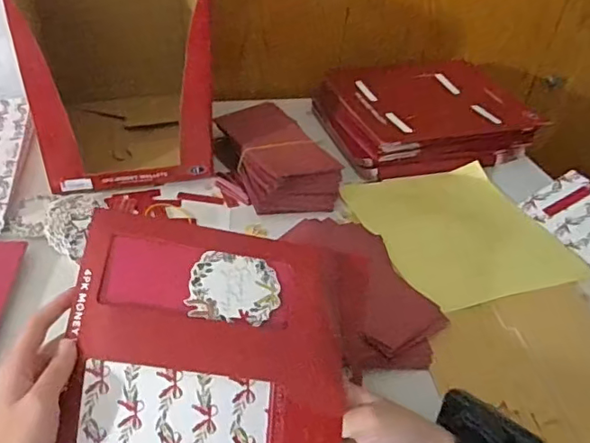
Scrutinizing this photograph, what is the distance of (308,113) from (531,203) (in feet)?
1.144

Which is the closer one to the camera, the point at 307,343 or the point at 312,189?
the point at 307,343

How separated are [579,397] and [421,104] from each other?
1.561 feet

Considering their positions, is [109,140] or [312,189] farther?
[109,140]

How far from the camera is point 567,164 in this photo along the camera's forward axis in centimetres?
134.8

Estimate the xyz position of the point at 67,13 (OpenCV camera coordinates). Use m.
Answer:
(-0.316, -0.290, 0.721)

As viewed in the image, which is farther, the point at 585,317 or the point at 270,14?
the point at 270,14

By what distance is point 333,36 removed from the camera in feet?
2.917

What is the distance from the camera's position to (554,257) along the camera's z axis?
66.3cm

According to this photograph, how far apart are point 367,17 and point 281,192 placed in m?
0.401

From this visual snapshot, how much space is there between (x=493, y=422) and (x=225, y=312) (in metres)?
0.215

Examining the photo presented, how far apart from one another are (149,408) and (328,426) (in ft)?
0.416

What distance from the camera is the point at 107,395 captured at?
0.369 m

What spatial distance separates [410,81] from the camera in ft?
2.895

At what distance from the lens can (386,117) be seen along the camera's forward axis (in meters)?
0.758

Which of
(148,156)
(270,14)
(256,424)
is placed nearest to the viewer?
(256,424)

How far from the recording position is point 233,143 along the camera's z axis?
2.341 feet

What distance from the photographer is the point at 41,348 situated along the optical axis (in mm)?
371

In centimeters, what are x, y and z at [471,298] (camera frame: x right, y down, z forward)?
(17.9, 7.9, 58.0)

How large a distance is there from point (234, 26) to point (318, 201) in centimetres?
35.3

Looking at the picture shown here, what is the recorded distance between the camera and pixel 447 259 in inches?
24.48

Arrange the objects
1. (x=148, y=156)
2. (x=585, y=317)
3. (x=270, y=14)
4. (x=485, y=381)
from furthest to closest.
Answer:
(x=270, y=14)
(x=148, y=156)
(x=585, y=317)
(x=485, y=381)

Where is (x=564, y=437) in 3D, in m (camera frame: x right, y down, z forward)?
(0.223, 0.181, 0.481)
